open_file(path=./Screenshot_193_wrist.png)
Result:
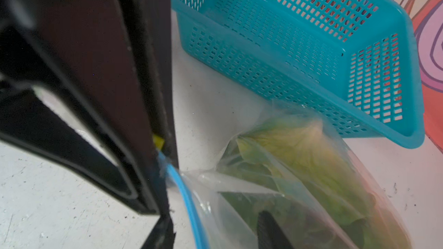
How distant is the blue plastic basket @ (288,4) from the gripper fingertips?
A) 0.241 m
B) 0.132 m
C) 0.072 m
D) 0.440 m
D
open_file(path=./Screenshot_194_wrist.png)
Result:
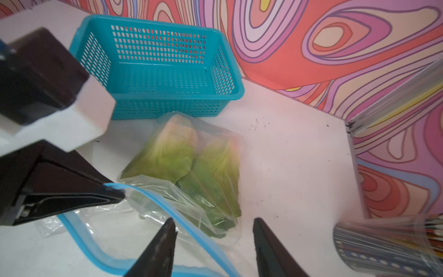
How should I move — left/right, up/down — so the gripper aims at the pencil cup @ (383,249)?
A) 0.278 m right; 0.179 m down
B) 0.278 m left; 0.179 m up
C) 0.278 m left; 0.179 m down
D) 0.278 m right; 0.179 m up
A
